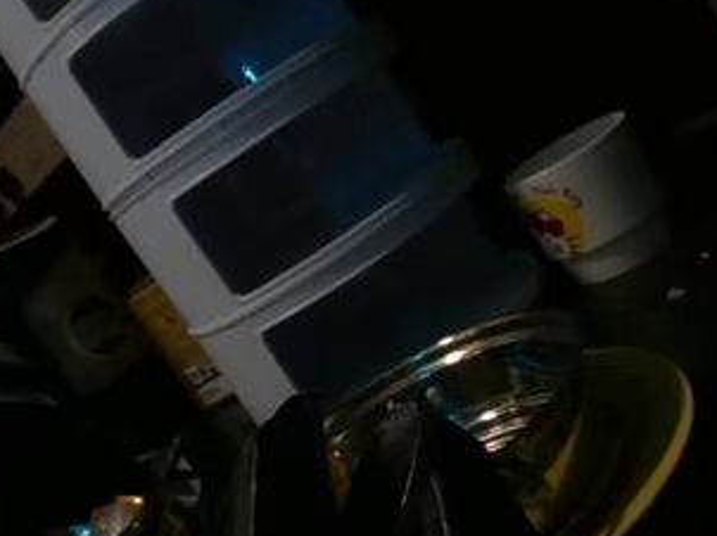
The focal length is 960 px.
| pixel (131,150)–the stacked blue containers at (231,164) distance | 2.4 inches |
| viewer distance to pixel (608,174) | 22.2 inches |
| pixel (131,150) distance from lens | 22.1 inches |
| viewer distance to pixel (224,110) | 21.9 inches |
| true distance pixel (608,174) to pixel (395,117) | 5.9 inches |
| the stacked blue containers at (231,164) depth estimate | 22.4 inches |
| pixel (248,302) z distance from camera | 23.0 inches |
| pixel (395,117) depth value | 25.4 inches |
